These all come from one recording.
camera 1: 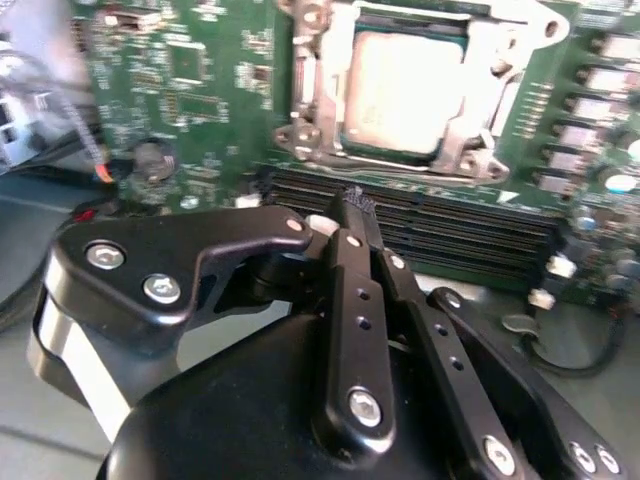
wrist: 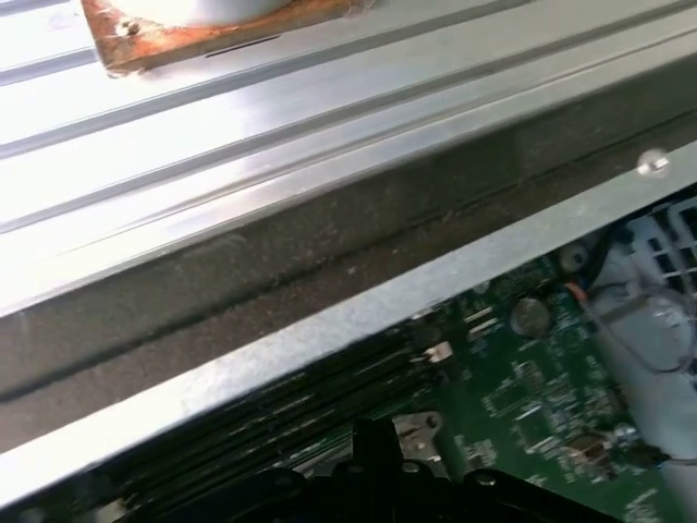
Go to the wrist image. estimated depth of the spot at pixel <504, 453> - 201 millimeters
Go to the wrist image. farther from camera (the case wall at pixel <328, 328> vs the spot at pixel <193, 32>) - The spot at pixel <193, 32>
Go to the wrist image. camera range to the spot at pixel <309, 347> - 52 millimeters
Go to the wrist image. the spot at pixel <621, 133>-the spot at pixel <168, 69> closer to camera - The spot at pixel <621, 133>
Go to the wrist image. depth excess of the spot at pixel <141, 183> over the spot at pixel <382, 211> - 167 millimeters
